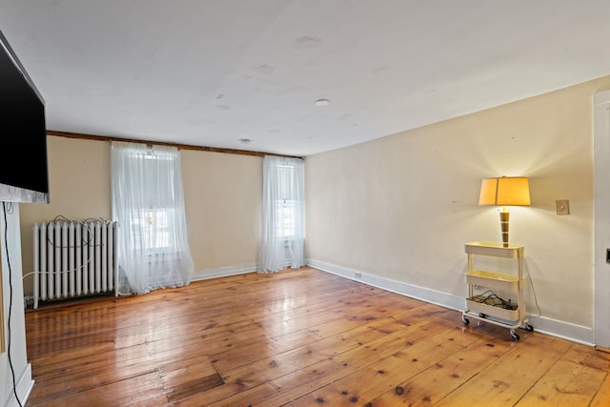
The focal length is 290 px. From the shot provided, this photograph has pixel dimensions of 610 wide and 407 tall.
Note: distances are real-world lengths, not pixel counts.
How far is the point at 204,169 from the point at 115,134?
1.38 m

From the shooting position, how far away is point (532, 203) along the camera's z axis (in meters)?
2.85

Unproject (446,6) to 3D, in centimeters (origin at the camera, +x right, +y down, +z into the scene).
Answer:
(73, -102, 151)

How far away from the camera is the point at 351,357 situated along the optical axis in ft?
7.92

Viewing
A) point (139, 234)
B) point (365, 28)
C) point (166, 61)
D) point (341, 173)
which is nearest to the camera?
point (365, 28)

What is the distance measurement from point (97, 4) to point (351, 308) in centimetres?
350

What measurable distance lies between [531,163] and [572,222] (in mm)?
638

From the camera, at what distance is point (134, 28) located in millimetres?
1660

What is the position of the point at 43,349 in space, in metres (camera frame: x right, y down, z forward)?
(-2.33, 1.30, 2.60)

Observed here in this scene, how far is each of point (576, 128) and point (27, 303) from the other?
631cm

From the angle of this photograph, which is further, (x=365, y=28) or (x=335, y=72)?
(x=335, y=72)

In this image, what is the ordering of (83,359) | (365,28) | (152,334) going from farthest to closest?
1. (152,334)
2. (83,359)
3. (365,28)

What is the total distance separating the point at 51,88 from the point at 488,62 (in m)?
3.49

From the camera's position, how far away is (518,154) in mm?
2951

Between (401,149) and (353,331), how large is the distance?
8.29 ft

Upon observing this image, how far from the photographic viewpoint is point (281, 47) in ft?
6.21

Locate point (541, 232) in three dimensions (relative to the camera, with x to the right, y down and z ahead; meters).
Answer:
(2.27, 0.27, 2.80)

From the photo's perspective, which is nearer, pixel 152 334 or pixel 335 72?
pixel 335 72

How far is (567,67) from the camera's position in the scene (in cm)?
221

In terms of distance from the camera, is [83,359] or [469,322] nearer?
[83,359]

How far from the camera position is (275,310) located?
11.6 ft

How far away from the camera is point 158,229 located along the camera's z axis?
180 inches

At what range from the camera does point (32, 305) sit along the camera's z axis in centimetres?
370
